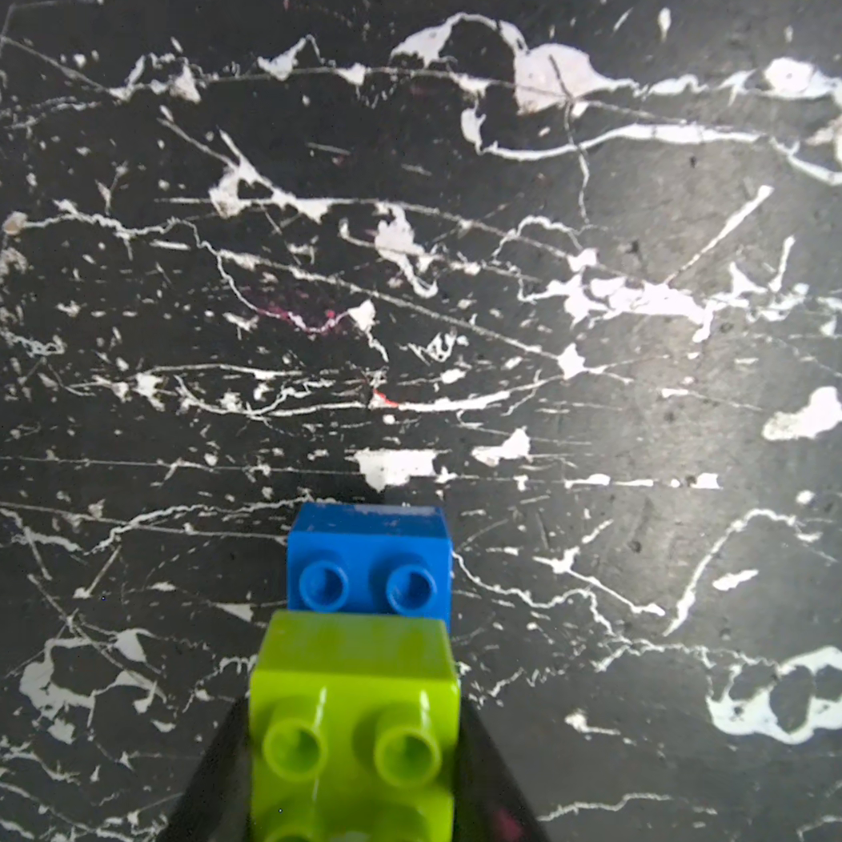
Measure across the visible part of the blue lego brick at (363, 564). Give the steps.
Physical span ≈ 3.1 cm
Edge pixels: (287, 561), (451, 568)
Apparent span = √((451 − 287)² + (568 − 561)²) = 164 px
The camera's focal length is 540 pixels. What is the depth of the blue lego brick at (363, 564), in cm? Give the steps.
Distance = focal length × physical span / apparent span = 540 × 3.1 / 164 = 10.2 cm
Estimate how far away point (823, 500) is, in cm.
13.3
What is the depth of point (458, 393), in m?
0.13
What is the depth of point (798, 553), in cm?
13.5
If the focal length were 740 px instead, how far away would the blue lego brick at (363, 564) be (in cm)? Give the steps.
Distance = focal length × physical span / apparent span = 740 × 3.1 / 164 = 14.0 cm
